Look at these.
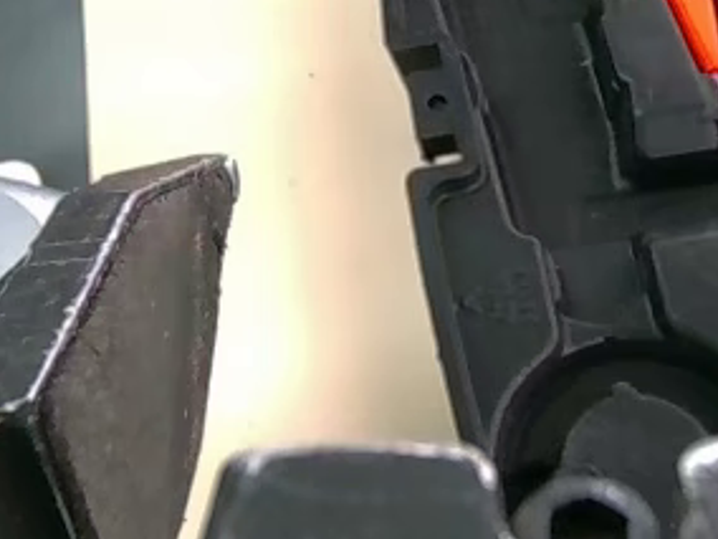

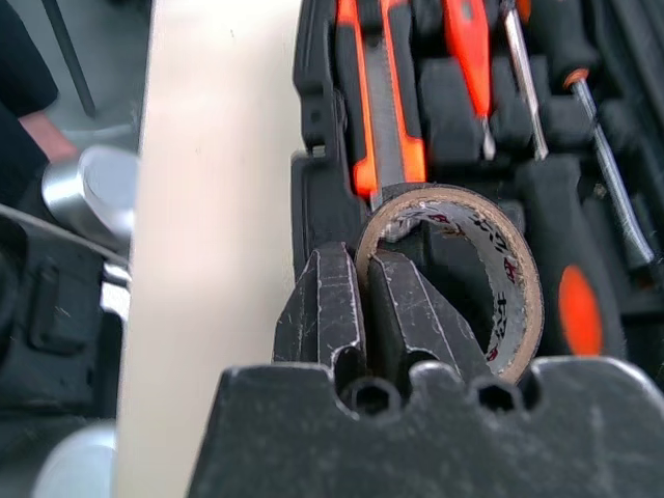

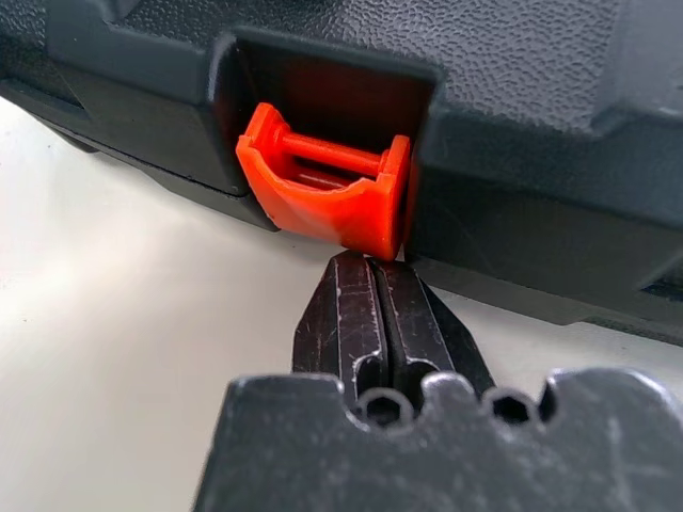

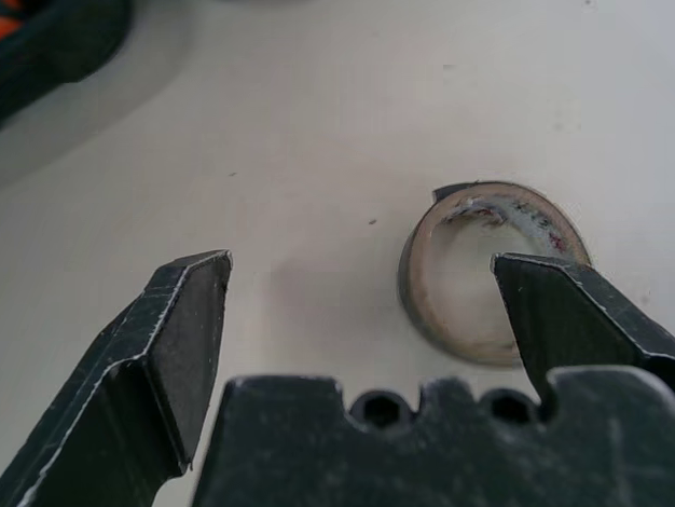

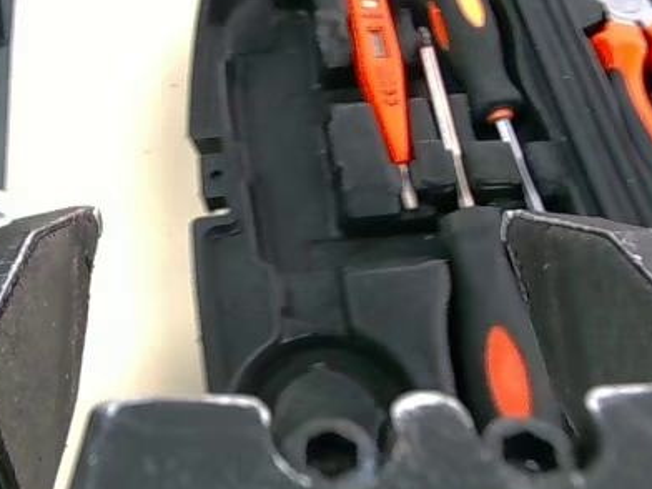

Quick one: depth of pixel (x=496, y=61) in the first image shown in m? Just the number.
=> 0.262
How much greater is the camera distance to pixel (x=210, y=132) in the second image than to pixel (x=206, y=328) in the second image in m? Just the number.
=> 0.039
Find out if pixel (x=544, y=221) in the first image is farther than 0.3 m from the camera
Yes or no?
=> No
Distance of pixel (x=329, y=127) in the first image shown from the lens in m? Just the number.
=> 0.270
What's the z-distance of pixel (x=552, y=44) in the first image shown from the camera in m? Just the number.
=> 0.262
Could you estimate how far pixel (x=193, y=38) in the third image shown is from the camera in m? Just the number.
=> 0.062
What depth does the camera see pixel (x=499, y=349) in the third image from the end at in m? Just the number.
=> 0.099
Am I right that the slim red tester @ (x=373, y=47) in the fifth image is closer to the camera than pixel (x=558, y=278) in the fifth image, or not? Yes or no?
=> No
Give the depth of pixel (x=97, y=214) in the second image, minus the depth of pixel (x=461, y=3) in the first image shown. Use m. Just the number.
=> 0.059
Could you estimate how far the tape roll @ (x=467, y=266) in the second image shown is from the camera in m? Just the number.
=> 0.141
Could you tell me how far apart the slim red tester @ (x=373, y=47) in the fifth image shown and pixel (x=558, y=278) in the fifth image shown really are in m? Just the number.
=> 0.203
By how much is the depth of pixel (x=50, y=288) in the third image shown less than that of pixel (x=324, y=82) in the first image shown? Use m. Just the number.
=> 0.152
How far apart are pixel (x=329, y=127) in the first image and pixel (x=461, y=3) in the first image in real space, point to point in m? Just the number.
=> 0.050
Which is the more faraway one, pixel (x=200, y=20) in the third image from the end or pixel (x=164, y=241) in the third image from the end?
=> pixel (x=164, y=241) in the third image from the end
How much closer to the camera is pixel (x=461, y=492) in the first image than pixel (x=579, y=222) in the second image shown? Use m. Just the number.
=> 0.091
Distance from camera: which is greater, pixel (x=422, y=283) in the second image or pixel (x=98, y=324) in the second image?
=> pixel (x=98, y=324) in the second image
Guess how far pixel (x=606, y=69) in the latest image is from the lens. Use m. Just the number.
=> 0.269
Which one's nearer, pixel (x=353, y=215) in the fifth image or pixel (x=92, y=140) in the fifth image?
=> pixel (x=353, y=215) in the fifth image
